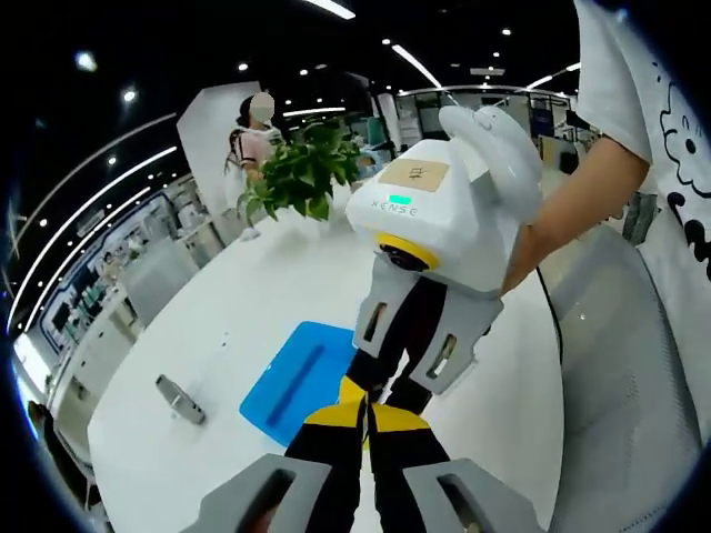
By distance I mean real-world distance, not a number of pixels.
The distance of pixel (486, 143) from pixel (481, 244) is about 41 millimetres.
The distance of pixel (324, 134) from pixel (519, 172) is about 650 millimetres.
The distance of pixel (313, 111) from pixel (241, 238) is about 4642 millimetres.
